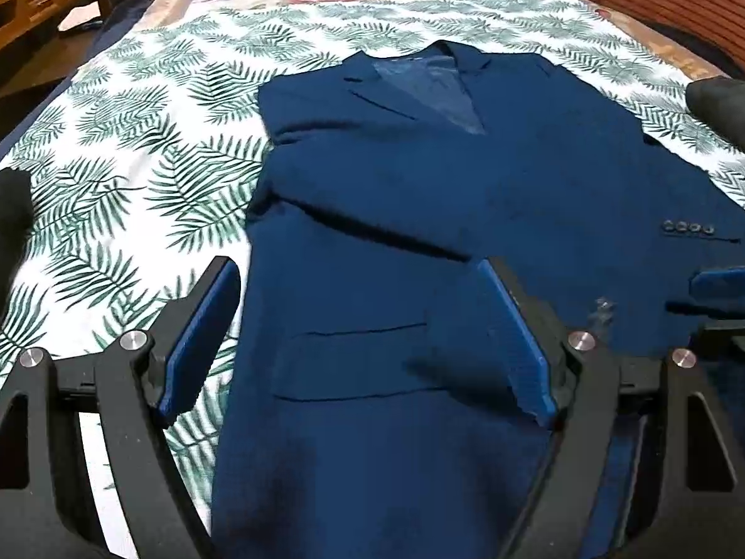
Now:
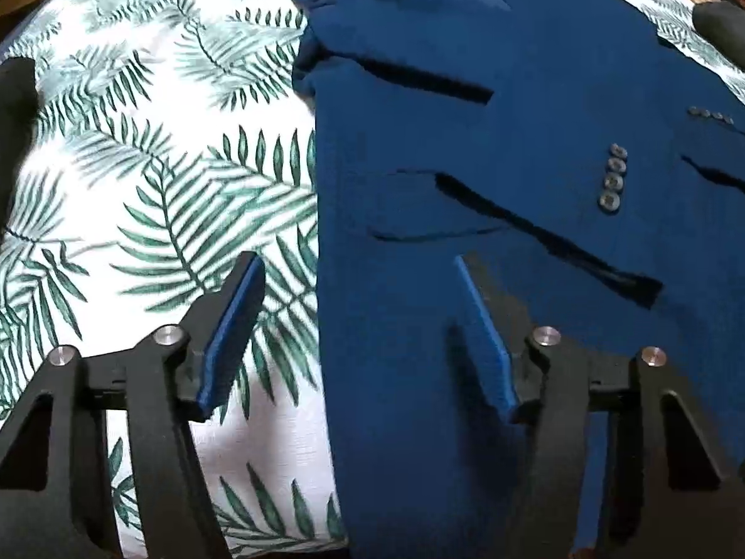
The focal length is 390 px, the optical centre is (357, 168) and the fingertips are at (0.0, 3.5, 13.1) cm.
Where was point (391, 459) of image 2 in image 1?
out of view
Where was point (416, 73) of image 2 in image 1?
[361, 224]
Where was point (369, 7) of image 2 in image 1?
[327, 144]
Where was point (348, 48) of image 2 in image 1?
[295, 194]
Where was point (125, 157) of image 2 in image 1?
[98, 285]
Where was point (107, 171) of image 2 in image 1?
[82, 297]
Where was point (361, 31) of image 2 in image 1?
[312, 176]
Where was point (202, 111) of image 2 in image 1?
[164, 249]
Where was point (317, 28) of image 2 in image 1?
[271, 170]
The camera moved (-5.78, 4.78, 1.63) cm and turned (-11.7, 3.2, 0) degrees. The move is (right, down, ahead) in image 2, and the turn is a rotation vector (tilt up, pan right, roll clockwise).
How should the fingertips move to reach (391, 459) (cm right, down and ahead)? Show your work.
Same point in image 1: out of view, so can't triangulate
Estimated depth ≈ 10.3 cm
Right of the camera ≈ 1.1 cm
Down from the camera ≈ 9.8 cm
Offset = (right, down, depth) - fingertips = (1.1, 9.8, 10.3) - (0.0, 3.5, 13.1) = (1.1, 6.3, -2.8) cm
Between the fingers? no
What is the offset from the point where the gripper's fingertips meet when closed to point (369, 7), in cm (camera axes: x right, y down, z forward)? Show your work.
Same point in image 1: (327, 144)
Lens distortion: small
With the camera's turn undone = (327, 144) rotated by (11.7, -3.2, 0) degrees = (303, 61)
Shift in x = 303 - 369 = -66 px
Pixels from centre = 303 - 357 = -54 px
Depth = (focal length * move right - pixels from centre * move ahead) / shift = (390 * (-5.78) - (-54) * 1.63) / (-66) = (-2254.2 - (-88.02)) / (-66) = -2166.18 / (-66) = 32.8 cm
Right of the camera ≈ 1.1 cm
Down from the camera ≈ -14.3 cm
Offset = (right, down, depth) - fingertips = (1.1, -14.3, 32.8) - (0.0, 3.5, 13.1) = (1.1, -17.8, 19.7) cm
Between the fingers? no
